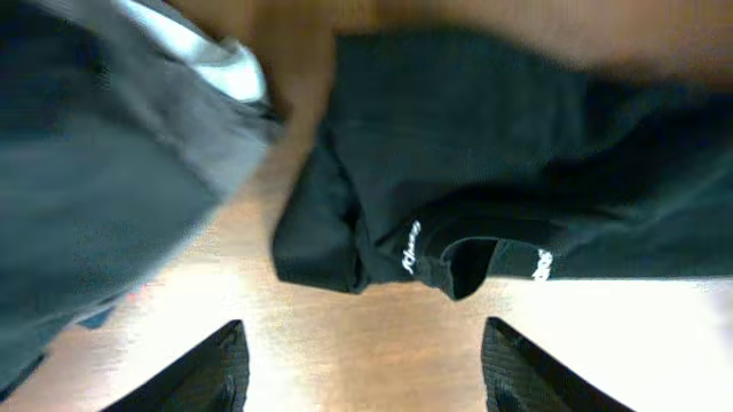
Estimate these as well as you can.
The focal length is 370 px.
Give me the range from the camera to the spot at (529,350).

2.9 in.

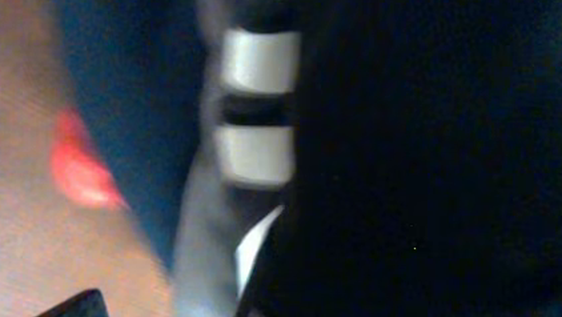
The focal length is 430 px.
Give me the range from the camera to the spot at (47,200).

9.0 in.

